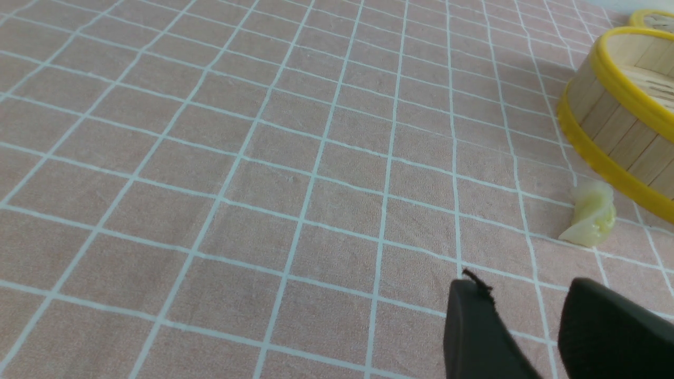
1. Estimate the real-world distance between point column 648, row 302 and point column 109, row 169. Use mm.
346 mm.
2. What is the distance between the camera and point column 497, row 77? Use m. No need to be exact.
0.48 m.
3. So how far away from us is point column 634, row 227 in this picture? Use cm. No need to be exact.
36 cm.
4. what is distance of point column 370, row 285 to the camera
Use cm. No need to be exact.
26 cm.
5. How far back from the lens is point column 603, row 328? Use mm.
98 mm.
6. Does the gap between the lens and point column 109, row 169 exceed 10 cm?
Yes.
